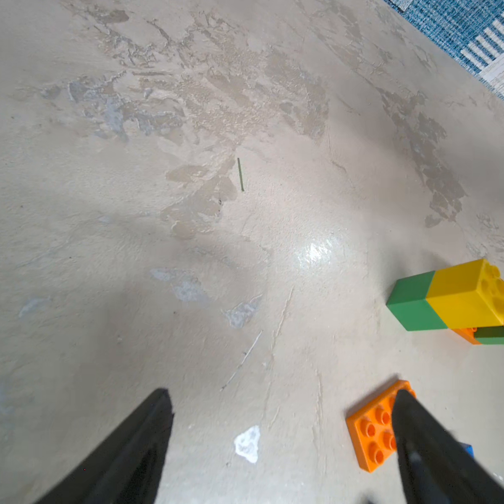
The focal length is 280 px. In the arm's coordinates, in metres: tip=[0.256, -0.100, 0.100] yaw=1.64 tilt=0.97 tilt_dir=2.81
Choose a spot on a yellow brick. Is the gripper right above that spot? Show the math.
Yellow brick: at (469, 295)
Going straight down, the gripper lands at: (213, 390)
Offset right in the image ≈ 0.151 m
Offset up in the image ≈ 0.054 m
Image right, in the arm's axes = (cos(yaw), sin(yaw)) = (cos(1.64), sin(1.64)) = (-0.069, 0.998)
Image up, in the arm's axes = (-sin(yaw), cos(yaw)) = (-0.998, -0.069)
Move = offset right × image right + offset up × image up = 0.151 × (-0.069, 0.998) + 0.054 × (-0.998, -0.069) = (-0.064, 0.147) m
Target = tip + move = (0.256, -0.100) + (-0.064, 0.147) = (0.192, 0.047) m
Length of the move = √((-0.064)² + 0.147²) = 0.160 m
Lined up (within 0.02 m)? 0.160 ≥ 0.02, so no
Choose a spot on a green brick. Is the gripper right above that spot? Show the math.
Green brick: at (408, 305)
Going straight down, the gripper lands at: (213, 390)
Offset right in the image ≈ 0.149 m
Offset up in the image ≈ 0.055 m
Image right, in the arm's axes = (cos(yaw), sin(yaw)) = (cos(1.64), sin(1.64)) = (-0.069, 0.998)
Image up, in the arm's axes = (-sin(yaw), cos(yaw)) = (-0.998, -0.069)
Move = offset right × image right + offset up × image up = 0.149 × (-0.069, 0.998) + 0.055 × (-0.998, -0.069) = (-0.065, 0.145) m
Target = tip + move = (0.256, -0.100) + (-0.065, 0.145) = (0.191, 0.045) m
Length of the move = √((-0.065)² + 0.145²) = 0.159 m
Lined up (within 0.02 m)? 0.159 ≥ 0.02, so no
